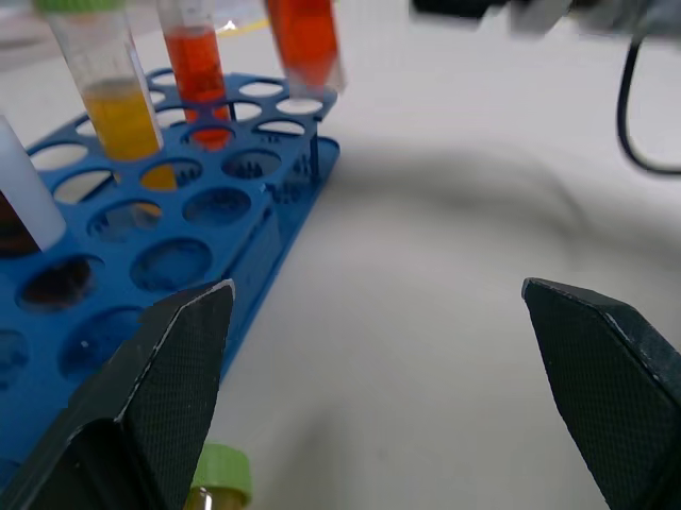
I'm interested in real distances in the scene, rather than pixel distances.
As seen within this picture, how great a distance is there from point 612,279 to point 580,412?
15.7 centimetres

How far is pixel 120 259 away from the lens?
153mm

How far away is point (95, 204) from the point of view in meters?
0.178

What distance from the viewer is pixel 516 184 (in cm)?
26.5

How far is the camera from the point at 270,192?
0.189m

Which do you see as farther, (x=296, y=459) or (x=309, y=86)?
(x=309, y=86)

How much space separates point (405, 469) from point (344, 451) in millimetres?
21

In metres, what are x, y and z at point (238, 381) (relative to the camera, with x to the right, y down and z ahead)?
(-0.039, 0.049, 0.164)

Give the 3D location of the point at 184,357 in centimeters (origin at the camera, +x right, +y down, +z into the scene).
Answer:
(-2.7, 1.8, 7.4)

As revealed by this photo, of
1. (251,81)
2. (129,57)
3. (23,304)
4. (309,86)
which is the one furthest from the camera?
(251,81)

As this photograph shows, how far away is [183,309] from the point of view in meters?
0.075

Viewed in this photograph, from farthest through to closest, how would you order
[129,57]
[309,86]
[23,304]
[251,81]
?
[251,81]
[309,86]
[129,57]
[23,304]

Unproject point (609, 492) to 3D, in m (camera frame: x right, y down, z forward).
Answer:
(0.045, 0.040, 0.070)

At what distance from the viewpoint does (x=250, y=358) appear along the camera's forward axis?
0.563ft

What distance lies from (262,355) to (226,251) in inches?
1.88

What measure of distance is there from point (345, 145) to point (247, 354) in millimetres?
179

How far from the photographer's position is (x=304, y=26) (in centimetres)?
20.6

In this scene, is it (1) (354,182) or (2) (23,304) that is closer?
(2) (23,304)

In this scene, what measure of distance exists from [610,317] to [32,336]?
152 millimetres

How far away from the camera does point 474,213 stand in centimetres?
24.4

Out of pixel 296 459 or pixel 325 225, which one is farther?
pixel 325 225

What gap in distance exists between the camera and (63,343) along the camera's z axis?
0.126m

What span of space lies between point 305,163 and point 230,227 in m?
0.100
